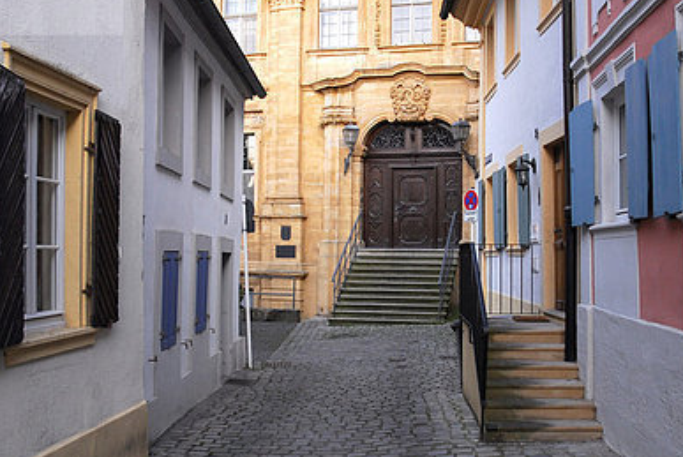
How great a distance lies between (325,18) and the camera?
66.1 ft

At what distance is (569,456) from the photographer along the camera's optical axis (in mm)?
5952

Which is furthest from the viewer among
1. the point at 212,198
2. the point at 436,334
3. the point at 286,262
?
the point at 286,262

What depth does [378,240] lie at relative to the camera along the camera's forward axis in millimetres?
19556

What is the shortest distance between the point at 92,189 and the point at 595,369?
4.66 metres

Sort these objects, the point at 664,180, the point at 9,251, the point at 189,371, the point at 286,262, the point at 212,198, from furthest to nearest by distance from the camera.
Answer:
the point at 286,262 → the point at 212,198 → the point at 189,371 → the point at 664,180 → the point at 9,251

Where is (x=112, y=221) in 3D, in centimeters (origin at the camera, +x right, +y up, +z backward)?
(-173, 5, -566)

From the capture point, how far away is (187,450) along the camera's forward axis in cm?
656

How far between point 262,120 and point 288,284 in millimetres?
4516

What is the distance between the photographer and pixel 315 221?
64.1 ft

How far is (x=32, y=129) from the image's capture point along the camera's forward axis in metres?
4.90

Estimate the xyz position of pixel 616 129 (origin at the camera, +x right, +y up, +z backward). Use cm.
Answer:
(254, 91, -664)

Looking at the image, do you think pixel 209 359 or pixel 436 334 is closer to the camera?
pixel 209 359

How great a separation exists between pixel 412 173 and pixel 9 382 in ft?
52.0

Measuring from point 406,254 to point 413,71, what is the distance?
4.75 metres

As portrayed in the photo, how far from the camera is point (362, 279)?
17497 millimetres

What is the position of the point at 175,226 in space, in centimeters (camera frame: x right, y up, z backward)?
(-177, 1, -798)

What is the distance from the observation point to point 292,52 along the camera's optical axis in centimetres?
1989

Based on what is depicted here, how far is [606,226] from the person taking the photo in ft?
21.2

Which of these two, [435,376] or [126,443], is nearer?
[126,443]

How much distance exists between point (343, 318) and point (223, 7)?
10.0m

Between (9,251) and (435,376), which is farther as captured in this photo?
(435,376)

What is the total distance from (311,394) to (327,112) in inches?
459
